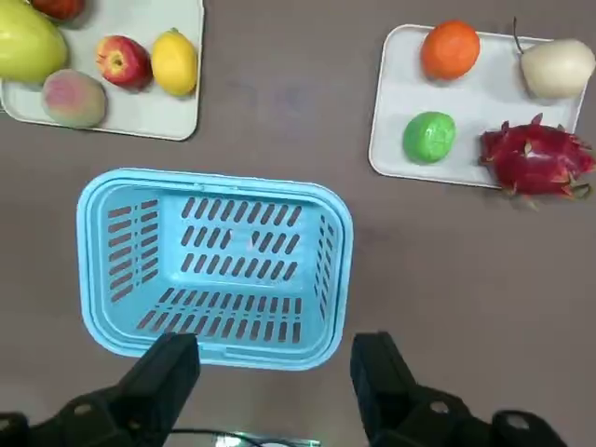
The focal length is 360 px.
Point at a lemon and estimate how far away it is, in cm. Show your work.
Location: (174, 62)
Opposite edges: (174, 29), (174, 96)
Apparent span = 96 − 29 = 67 px
Physical span ≈ 8.9 cm
Depth = focal length × physical span ÷ apparent span = 360 × 8.9 ÷ 67 = 47.8 cm
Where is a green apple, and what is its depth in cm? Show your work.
Location: (429, 137)
Opposite edges: (429, 112), (429, 164)
Apparent span = 164 − 112 = 52 px
Physical span ≈ 7.2 cm
Depth = focal length × physical span ÷ apparent span = 360 × 7.2 ÷ 52 = 49.8 cm
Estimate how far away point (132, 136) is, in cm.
56.7
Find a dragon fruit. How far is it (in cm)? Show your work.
Location: (535, 160)
Opposite edges: (537, 115), (537, 195)
Apparent span = 195 − 115 = 80 px
Physical span ≈ 10.9 cm
Depth = focal length × physical span ÷ apparent span = 360 × 10.9 ÷ 80 = 49.0 cm
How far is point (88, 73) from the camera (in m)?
0.547
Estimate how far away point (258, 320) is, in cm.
52.6
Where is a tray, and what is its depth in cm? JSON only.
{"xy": [396, 92], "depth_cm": 54.2}
